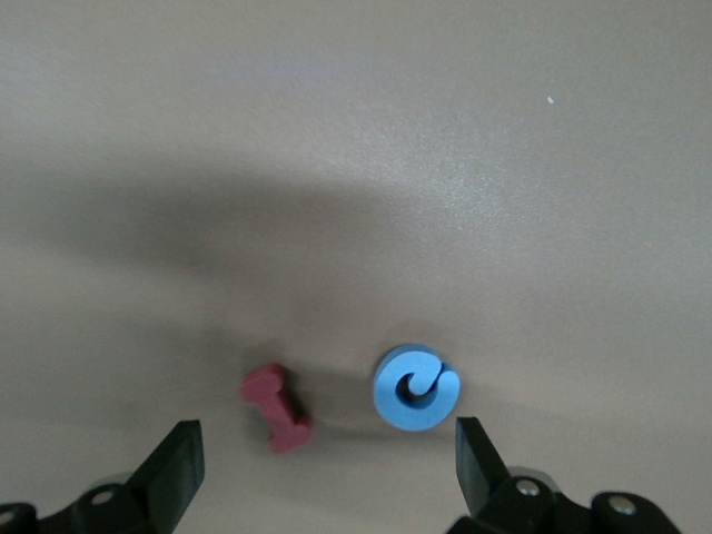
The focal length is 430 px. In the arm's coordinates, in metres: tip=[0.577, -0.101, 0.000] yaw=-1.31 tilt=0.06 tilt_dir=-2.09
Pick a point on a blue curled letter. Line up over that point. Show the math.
Blue curled letter: pixel (415, 387)
Spot straight below the gripper: (330, 415)
Error right in the picture ≈ 0.032 m
Error up in the picture ≈ 0.014 m
Picture right, in the arm's axes = (cos(yaw), sin(yaw)) = (cos(-1.31), sin(-1.31)) = (0.258, -0.966)
Picture up, in the arm's axes = (-sin(yaw), cos(yaw)) = (0.966, 0.258)
Move = error right × picture right + error up × picture up = 0.032 × (0.258, -0.966) + 0.014 × (0.966, 0.258) = (0.022, -0.027) m
Target = tip + move = (0.577, -0.101) + (0.022, -0.027) = (0.599, -0.128) m
Length of the move = √(0.022² + (-0.027)²) = 0.035 m
Lined up already (within 0.02 m)? 0.035 ≥ 0.02, so no
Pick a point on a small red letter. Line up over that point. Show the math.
Small red letter: pixel (277, 407)
Spot straight below the gripper: (330, 415)
Error right in the picture ≈ -0.020 m
Error up in the picture ≈ 0.008 m
Picture right, in the arm's axes = (cos(yaw), sin(yaw)) = (cos(-1.31), sin(-1.31)) = (0.258, -0.966)
Picture up, in the arm's axes = (-sin(yaw), cos(yaw)) = (0.966, 0.258)
Move = error right × picture right + error up × picture up = -0.020 × (0.258, -0.966) + 0.008 × (0.966, 0.258) = (0.003, 0.021) m
Target = tip + move = (0.577, -0.101) + (0.003, 0.021) = (0.580, -0.080) m
Length of the move = √(0.003² + 0.021²) = 0.021 m
Lined up already (within 0.02 m)? 0.021 ≥ 0.02, so no
